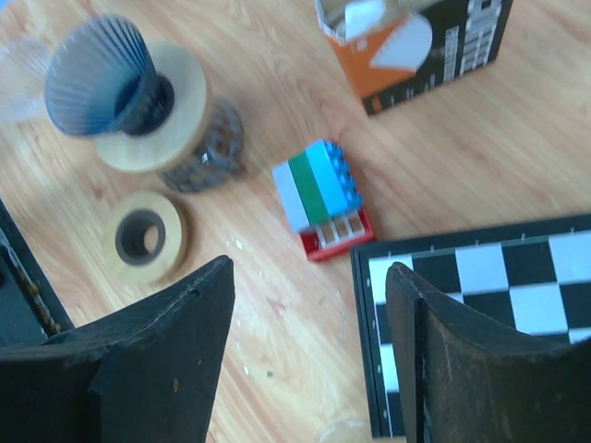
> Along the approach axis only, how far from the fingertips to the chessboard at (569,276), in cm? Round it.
8 cm.
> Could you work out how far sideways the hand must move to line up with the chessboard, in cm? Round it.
Right 19 cm.
